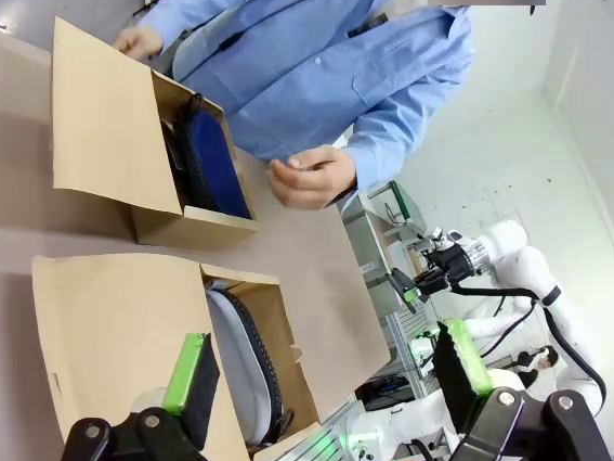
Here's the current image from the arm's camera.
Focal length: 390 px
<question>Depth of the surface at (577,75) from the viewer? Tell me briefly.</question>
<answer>Approximately 270.6 cm.</answer>
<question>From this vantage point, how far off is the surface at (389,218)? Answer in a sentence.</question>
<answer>The camera is 241.1 cm from the surface at (389,218).</answer>
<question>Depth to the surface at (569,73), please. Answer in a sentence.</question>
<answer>The surface at (569,73) sits about 281.8 cm away.</answer>
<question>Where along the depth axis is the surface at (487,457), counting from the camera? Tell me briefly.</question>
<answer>Somewhere near 7.0 cm.</answer>
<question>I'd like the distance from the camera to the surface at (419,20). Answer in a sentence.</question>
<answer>That's 68.0 cm.</answer>
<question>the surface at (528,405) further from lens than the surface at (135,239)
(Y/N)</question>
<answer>N</answer>
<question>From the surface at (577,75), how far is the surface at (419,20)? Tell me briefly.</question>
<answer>About 312.3 cm apart.</answer>
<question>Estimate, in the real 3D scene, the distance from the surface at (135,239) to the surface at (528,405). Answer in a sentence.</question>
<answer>It comes to 49.0 cm.</answer>
